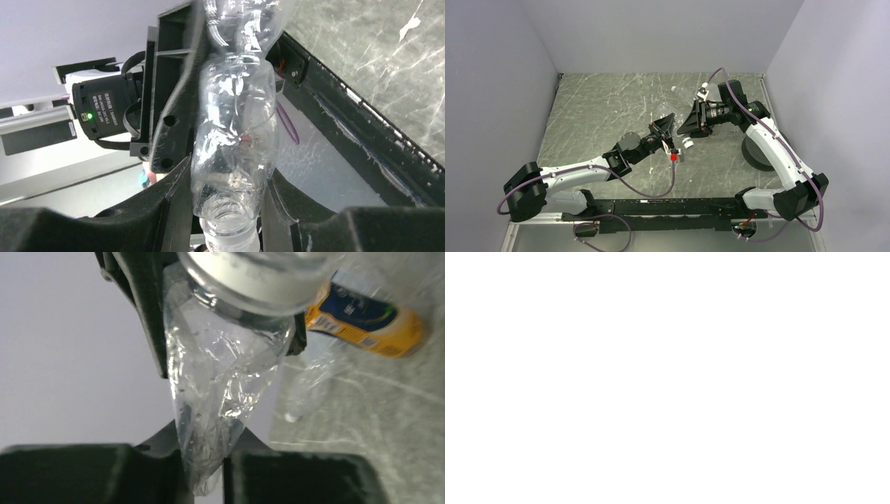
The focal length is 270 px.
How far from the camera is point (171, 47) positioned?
168mm

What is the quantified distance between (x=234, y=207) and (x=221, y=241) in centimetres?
2.4

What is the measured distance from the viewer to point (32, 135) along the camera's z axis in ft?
3.364

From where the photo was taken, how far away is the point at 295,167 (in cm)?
64.6

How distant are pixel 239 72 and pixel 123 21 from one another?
68.3 centimetres

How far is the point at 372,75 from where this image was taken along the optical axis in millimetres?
380

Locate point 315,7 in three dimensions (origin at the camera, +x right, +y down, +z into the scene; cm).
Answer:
(16.1, -20.4, 44.9)

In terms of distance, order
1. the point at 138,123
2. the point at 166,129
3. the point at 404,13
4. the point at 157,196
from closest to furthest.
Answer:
the point at 157,196
the point at 166,129
the point at 138,123
the point at 404,13

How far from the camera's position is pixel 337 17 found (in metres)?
0.411

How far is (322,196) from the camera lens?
0.574 metres

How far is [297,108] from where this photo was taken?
1.869 feet

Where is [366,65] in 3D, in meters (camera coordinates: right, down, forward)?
(0.216, -0.090, 0.385)

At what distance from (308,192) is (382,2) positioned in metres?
0.431

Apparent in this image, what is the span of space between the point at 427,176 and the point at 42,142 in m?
1.209

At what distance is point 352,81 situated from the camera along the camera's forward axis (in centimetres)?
41.8

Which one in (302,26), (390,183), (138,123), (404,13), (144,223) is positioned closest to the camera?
(144,223)

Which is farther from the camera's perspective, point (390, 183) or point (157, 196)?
point (390, 183)

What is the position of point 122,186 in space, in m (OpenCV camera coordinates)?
(-1.116, 0.683, 3.045)

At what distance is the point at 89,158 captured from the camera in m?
2.973

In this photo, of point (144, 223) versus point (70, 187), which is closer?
point (144, 223)

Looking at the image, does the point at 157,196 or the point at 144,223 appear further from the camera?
the point at 157,196

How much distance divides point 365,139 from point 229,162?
38.5 cm

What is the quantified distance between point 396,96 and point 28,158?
11.530ft
